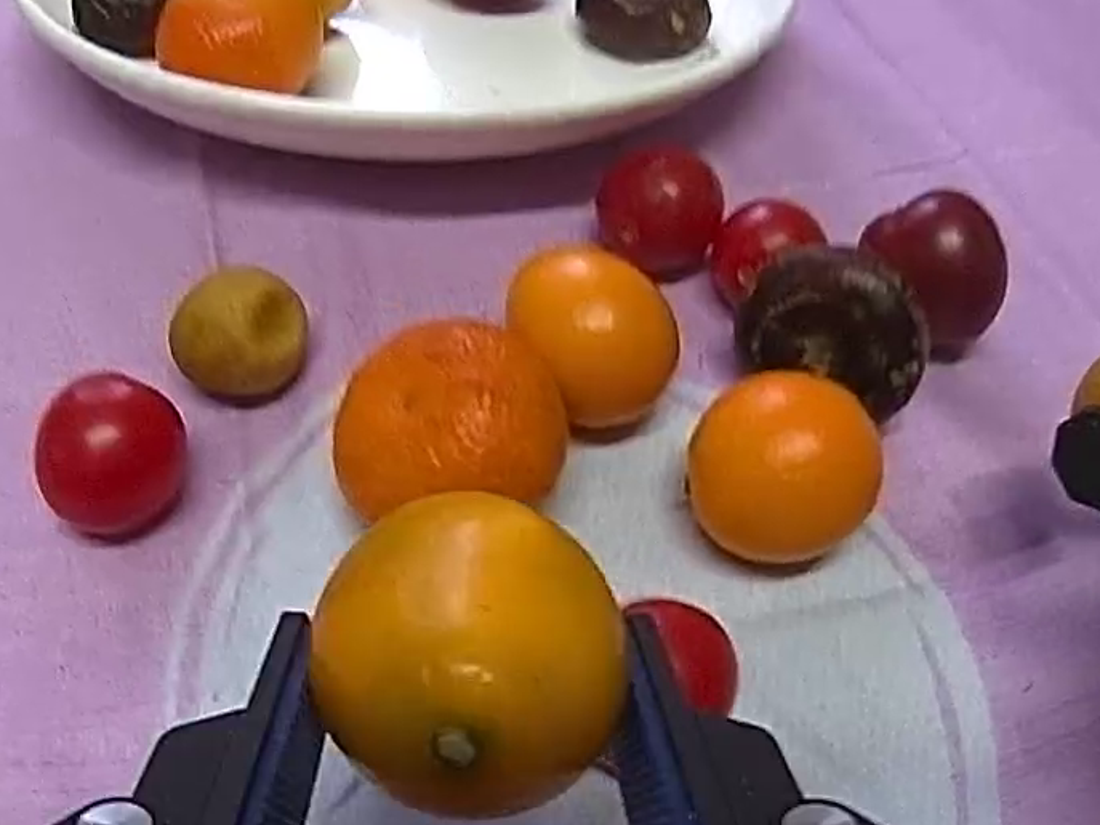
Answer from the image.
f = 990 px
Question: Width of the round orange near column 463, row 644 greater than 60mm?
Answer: nope

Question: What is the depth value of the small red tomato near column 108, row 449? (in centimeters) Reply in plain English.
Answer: The small red tomato near column 108, row 449 lies at roughly 17.3cm from the camera.

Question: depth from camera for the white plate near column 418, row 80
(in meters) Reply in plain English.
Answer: Measured from the camera, the white plate near column 418, row 80 is 0.272m away.

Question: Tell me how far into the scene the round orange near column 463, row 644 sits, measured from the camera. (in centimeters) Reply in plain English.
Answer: The round orange near column 463, row 644 appears at a camera distance of 10.0cm.

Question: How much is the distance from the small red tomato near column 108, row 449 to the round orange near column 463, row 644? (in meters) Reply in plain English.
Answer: The round orange near column 463, row 644 lies at a distance from the small red tomato near column 108, row 449 of about 0.100m.

